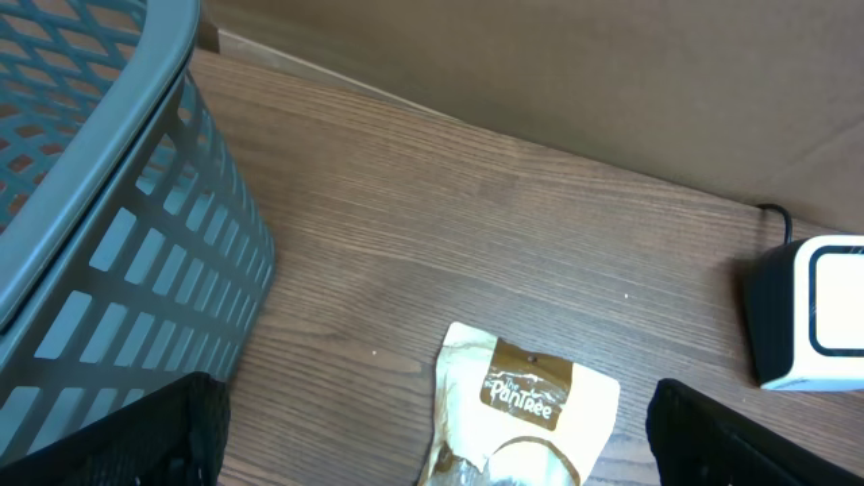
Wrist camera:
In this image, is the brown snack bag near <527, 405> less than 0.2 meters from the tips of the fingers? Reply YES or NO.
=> NO.
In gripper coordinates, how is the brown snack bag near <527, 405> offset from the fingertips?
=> Right by 0.076 meters / down by 0.203 meters / forward by 0.192 meters.
